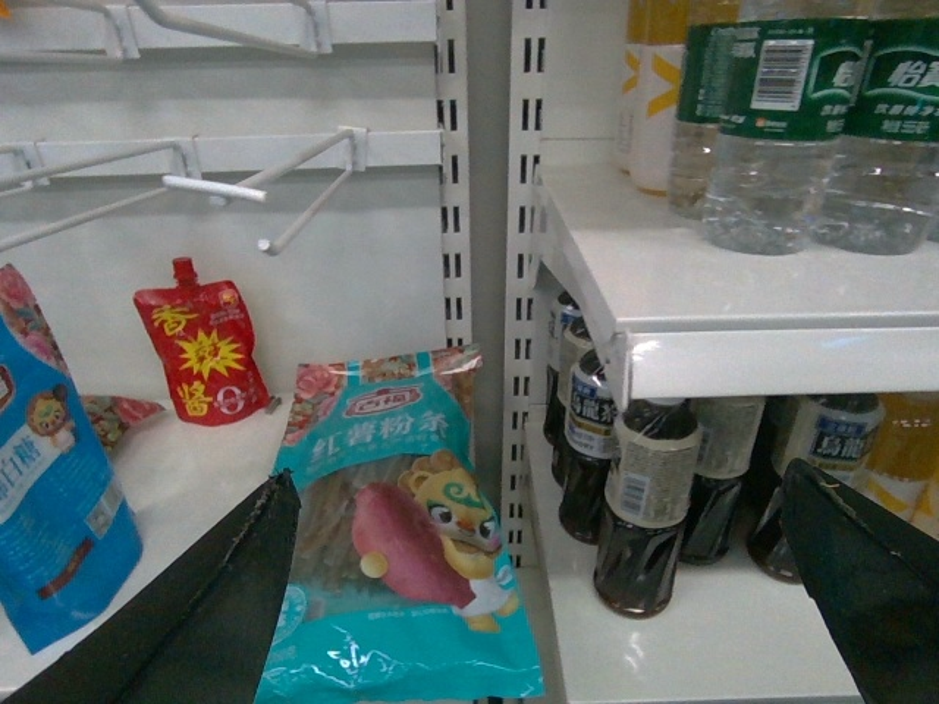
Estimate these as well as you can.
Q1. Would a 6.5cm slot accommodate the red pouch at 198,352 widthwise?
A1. no

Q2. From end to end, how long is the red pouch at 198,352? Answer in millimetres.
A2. about 177mm

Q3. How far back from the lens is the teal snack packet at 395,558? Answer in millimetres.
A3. about 396mm

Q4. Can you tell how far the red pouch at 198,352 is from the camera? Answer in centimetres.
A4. about 57.8cm

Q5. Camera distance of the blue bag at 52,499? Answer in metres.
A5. about 0.387m

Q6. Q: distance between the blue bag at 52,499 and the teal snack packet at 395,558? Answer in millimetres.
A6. about 230mm

